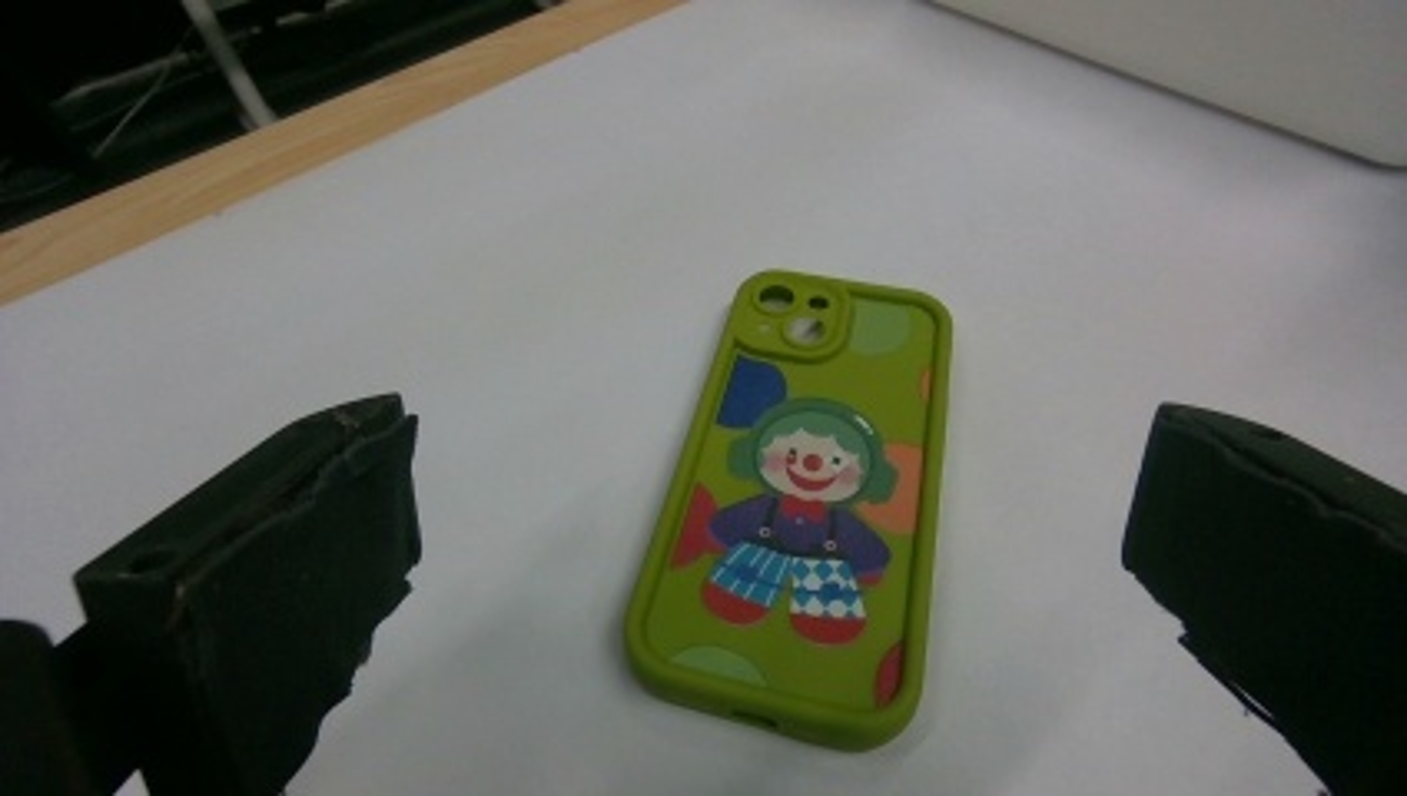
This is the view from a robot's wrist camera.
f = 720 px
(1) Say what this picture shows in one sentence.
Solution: A green phone case with a cartoon clown on it lies on a white surface between two dark gripper fingers.
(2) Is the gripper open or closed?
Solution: The gripper is open.
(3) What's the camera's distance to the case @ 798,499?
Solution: Estimated at 205mm.
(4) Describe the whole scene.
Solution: A green phone case decorated with a clown and colourful round shapes lies on a white surface, with a dark gripper finger on either side of it. A strip of light wood runs along the edge at the upper left, with a dark area beyond it. Part of a pale grey object with a rounded corner is visible at the top right.
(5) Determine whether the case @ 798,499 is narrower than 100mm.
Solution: Yes
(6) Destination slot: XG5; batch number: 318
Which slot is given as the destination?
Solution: The destination slot is XG5.
